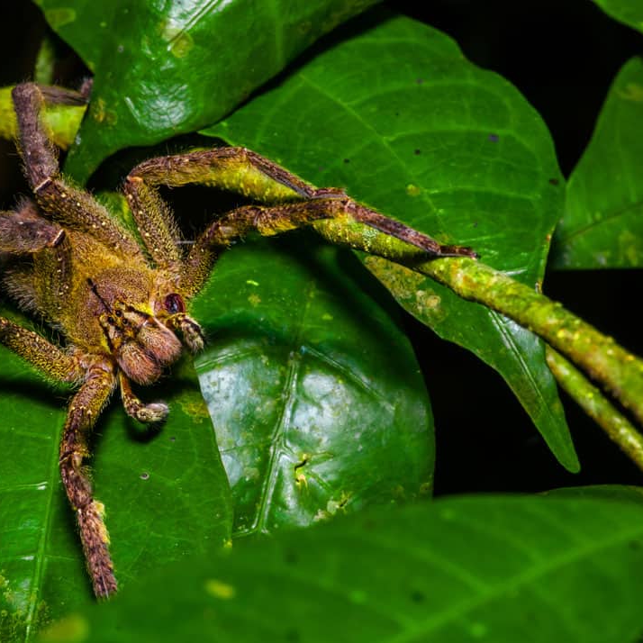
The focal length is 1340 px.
Quick one: the green leaf at (430, 176) or the spider at (105, 290), which is farther out from the camera?
Answer:
spider
How far is the spider at (105, 290) to the green leaf at (430, 176)? [m] Round it.
Answer:
0.07
